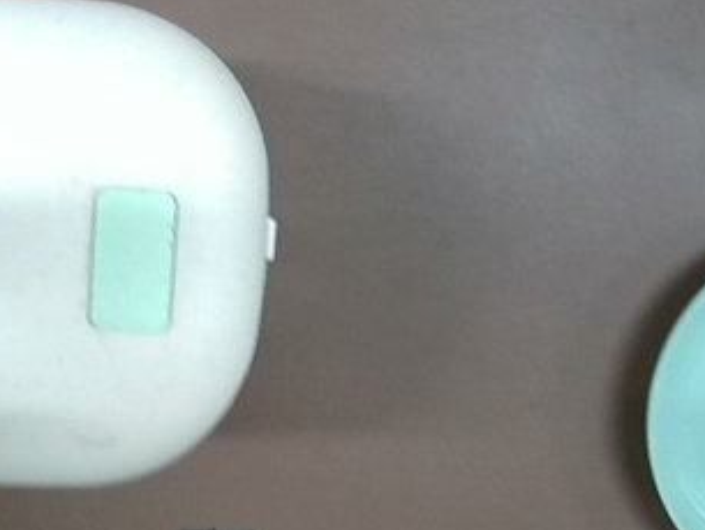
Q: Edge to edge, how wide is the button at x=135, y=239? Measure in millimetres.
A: That'd be about 24 mm.
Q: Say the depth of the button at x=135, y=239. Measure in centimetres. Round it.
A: Approximately 27 cm.
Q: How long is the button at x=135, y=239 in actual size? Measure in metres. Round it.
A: Estimated 0.04 m.
